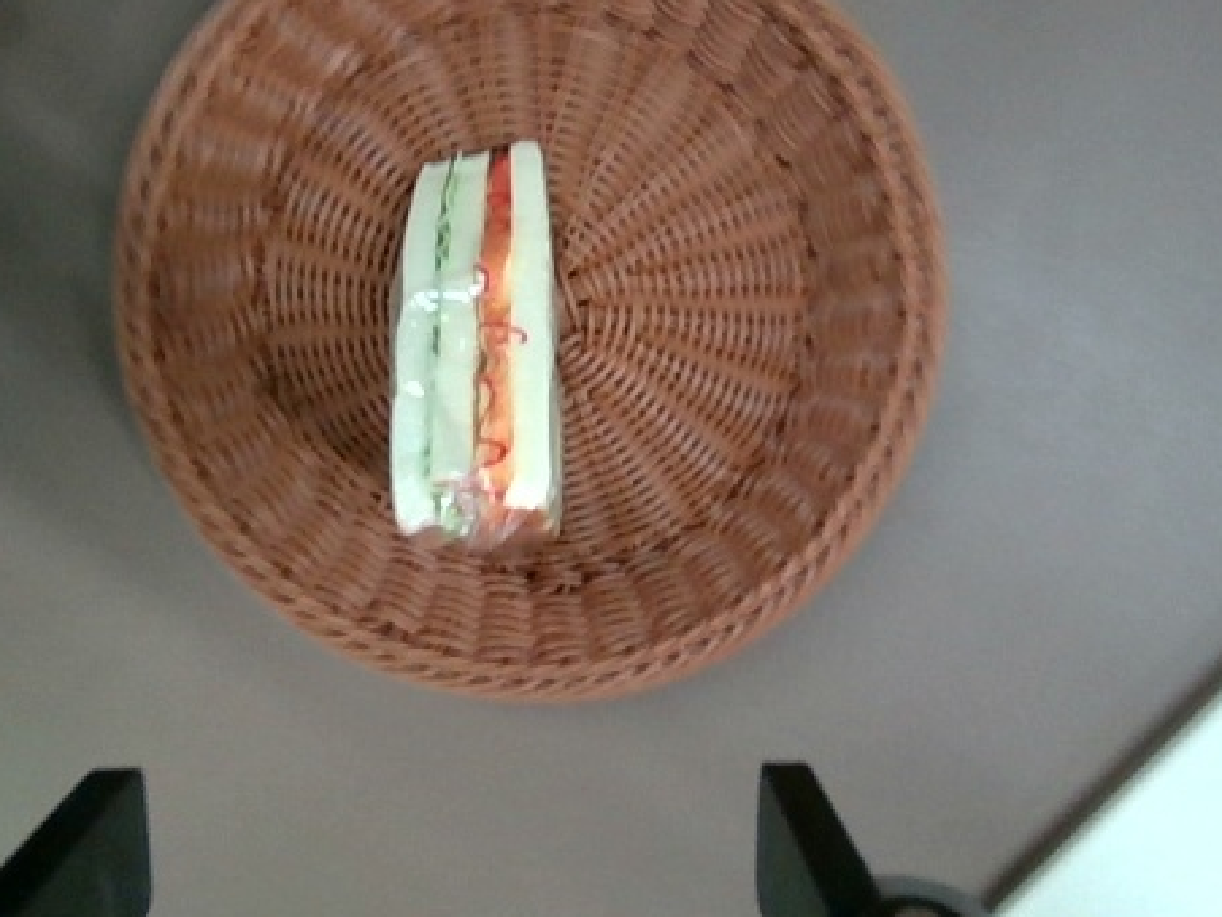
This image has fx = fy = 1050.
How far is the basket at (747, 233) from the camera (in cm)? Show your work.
Physical size ≈ 29.0 cm
Edges: (117, 285), (942, 285)
Size in pixels = 942 − 117 = 825 px
Distance = focal length × physical size ÷ size in pixels = 1050 × 29.0 ÷ 825 = 36.9 cm
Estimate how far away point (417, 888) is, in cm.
47.8
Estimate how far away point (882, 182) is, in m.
0.359
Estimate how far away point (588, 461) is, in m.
0.422
